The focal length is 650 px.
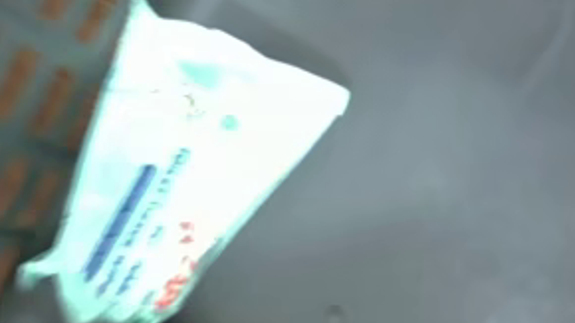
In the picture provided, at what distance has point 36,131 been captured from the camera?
219 mm

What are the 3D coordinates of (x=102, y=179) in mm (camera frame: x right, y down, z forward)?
(-67, 7, 226)

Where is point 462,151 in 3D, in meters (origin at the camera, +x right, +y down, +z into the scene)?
(0.060, -0.004, 0.245)

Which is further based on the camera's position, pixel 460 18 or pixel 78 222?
pixel 460 18

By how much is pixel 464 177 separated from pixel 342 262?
0.173 feet

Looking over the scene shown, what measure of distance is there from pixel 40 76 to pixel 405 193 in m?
0.136

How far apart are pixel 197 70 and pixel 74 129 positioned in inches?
2.07

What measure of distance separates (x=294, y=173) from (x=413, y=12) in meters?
0.074

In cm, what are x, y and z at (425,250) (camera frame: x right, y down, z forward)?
(4.7, 3.2, 24.2)

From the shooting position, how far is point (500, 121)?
24.4 centimetres

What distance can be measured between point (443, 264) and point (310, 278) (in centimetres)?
4.6

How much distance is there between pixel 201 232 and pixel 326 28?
0.094 meters

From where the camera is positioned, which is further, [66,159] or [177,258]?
[66,159]

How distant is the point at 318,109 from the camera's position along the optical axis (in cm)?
24.6

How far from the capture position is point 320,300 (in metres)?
0.244

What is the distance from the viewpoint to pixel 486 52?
0.812 ft

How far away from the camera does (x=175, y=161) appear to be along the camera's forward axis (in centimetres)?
22.6

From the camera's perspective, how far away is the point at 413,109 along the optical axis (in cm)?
24.8

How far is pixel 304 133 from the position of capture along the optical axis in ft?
0.795

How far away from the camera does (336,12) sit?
0.257 meters
